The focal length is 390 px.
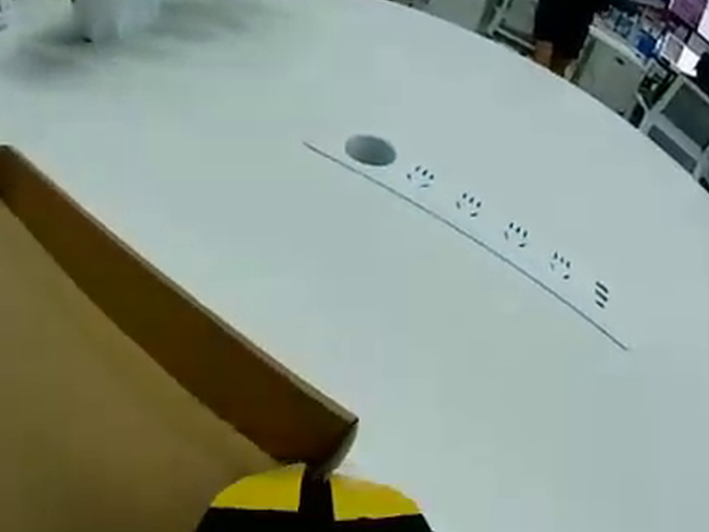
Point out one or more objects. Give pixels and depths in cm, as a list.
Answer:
- brown cardboard shoe-box lid (17, 399): 12.0 cm

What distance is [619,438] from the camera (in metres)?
0.187

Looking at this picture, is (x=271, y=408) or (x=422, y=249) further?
(x=422, y=249)

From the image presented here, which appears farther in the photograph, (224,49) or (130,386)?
(224,49)

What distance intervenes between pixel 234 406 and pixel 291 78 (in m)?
0.336

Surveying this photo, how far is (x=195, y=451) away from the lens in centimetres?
13.6

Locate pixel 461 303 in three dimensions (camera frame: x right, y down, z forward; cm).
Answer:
(6.4, 2.1, 22.6)

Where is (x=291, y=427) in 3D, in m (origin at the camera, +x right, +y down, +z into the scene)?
(-0.023, 0.060, 0.137)

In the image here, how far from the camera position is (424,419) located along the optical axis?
0.177 m

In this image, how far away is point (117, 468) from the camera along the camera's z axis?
119 millimetres

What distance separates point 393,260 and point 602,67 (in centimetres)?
273.8

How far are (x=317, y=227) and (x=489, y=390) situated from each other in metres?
0.140

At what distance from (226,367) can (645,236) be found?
423mm

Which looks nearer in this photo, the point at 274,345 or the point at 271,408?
the point at 271,408

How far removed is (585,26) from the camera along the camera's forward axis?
178.1 cm

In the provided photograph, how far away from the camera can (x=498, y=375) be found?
0.200 m

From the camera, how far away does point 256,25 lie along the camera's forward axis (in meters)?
0.479

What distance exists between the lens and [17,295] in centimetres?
15.6
